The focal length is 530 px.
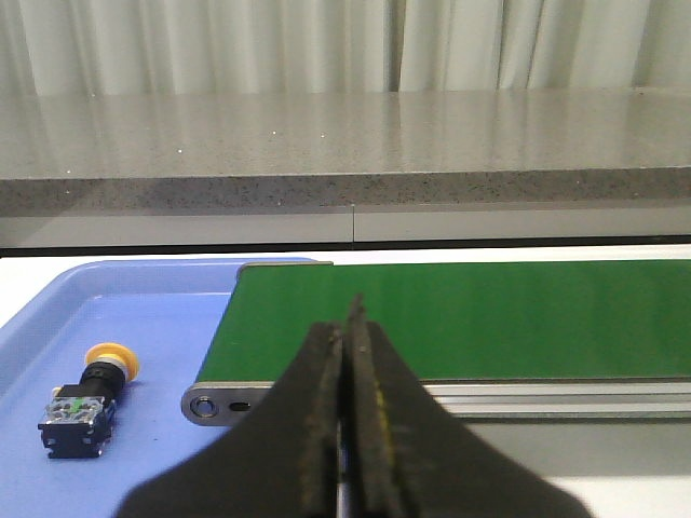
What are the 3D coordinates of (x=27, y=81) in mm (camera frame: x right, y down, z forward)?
(-652, -314, 1091)

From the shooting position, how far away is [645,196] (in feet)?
1.978

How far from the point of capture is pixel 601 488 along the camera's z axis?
0.319 m

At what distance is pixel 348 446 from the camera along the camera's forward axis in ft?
0.294

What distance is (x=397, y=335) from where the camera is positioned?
34.8 centimetres

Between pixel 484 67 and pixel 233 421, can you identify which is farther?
pixel 484 67

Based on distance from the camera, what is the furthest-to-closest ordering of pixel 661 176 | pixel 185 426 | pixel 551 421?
pixel 661 176 > pixel 185 426 > pixel 551 421

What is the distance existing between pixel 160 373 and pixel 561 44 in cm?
110.0

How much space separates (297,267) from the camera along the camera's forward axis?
439 millimetres

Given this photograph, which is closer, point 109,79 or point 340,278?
point 340,278

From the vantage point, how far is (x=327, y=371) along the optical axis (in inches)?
3.70

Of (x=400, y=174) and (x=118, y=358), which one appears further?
(x=400, y=174)

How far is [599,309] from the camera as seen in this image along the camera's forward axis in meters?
0.370

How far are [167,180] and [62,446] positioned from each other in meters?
0.322

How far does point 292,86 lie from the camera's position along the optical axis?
1.142 m

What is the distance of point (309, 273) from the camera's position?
42.9cm

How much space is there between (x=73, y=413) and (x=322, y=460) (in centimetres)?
32.9

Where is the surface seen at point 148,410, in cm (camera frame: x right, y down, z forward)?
(-14.2, 12.6, 38.3)

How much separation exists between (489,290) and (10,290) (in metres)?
0.475

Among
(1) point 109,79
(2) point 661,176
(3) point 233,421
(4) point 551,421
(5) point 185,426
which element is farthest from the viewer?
(1) point 109,79

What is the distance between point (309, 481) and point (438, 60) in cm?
119.2

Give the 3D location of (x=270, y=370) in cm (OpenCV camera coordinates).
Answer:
(-4.5, 8.1, 31.5)

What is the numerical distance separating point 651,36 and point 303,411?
1367 mm
